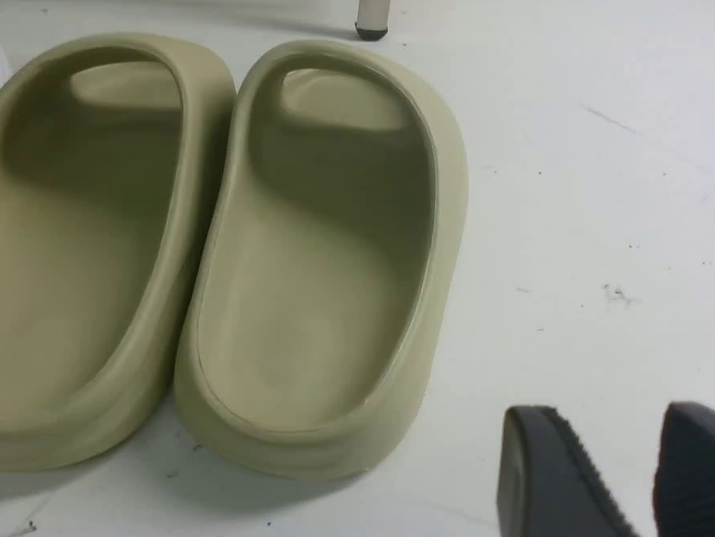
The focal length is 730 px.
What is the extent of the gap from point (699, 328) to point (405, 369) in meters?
0.140

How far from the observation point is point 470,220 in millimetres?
350

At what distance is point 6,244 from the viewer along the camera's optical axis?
277 millimetres

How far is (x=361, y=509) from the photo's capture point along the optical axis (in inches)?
9.22

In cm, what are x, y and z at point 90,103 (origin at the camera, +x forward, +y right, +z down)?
(31.9, -11.8, -7.3)

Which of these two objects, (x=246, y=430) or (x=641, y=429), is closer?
(x=246, y=430)

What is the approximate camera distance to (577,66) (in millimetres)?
470

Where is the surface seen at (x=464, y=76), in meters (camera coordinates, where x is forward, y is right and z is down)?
(0.454, 0.065, -0.117)

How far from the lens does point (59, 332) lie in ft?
0.834

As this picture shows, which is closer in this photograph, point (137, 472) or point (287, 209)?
point (137, 472)

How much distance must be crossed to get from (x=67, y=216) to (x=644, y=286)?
246 millimetres

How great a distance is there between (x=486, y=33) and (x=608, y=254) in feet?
0.734

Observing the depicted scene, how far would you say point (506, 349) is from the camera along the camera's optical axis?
291 millimetres

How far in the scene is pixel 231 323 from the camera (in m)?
0.253

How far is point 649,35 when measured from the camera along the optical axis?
50.8 cm

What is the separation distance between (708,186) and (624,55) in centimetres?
14.2

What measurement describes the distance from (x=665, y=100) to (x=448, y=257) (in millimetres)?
239

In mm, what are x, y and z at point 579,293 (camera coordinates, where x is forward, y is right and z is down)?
(317, 94, 11)

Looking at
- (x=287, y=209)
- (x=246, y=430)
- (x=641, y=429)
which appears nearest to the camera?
(x=246, y=430)

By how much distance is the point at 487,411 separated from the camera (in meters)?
0.268

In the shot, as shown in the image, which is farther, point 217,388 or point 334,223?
point 334,223

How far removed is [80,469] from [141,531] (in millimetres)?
32

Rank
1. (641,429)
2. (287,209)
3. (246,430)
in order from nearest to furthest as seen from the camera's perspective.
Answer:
1. (246,430)
2. (641,429)
3. (287,209)
